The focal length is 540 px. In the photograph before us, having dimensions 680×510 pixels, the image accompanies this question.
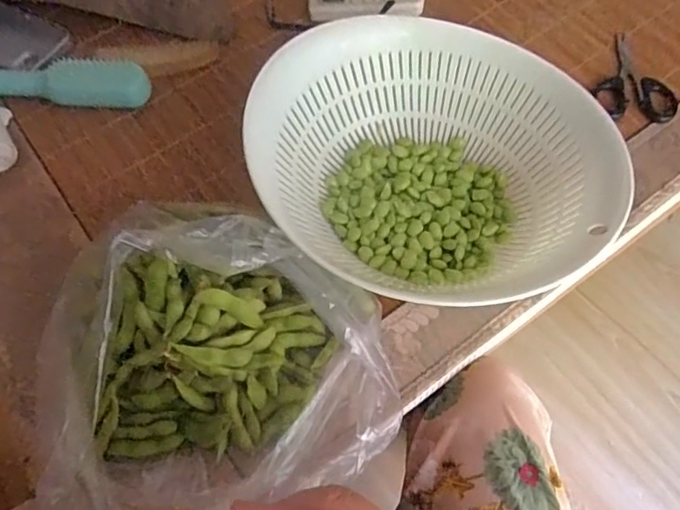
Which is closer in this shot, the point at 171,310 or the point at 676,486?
the point at 171,310

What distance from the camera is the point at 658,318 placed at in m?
0.930

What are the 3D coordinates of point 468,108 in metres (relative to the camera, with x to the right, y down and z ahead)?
(0.115, -0.130, 0.498)

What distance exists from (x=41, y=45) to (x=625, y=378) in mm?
951

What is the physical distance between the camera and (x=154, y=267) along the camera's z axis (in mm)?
392

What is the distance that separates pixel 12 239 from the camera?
19.99 inches

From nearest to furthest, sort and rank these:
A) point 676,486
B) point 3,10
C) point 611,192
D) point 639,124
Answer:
point 611,192 → point 639,124 → point 3,10 → point 676,486

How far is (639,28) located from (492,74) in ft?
0.761

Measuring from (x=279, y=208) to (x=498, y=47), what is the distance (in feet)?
0.776

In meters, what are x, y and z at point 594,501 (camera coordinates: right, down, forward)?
(0.397, 0.384, 0.797)

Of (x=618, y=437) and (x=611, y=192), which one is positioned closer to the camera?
(x=611, y=192)

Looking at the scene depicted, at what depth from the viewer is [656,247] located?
96.1 cm

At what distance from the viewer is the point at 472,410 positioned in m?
0.420

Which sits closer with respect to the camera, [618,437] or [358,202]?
[358,202]

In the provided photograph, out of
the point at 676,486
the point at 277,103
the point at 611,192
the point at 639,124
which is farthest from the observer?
the point at 676,486

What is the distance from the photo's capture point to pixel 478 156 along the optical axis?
1.641 ft

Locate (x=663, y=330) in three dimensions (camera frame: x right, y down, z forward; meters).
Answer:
(0.571, 0.133, 0.927)

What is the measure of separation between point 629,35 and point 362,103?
0.308 metres

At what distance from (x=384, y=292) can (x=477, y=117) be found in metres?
0.207

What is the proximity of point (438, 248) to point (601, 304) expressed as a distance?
63.6 centimetres

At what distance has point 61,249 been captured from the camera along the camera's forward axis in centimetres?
50.0

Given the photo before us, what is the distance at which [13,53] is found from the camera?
626 mm

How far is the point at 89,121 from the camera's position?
574mm
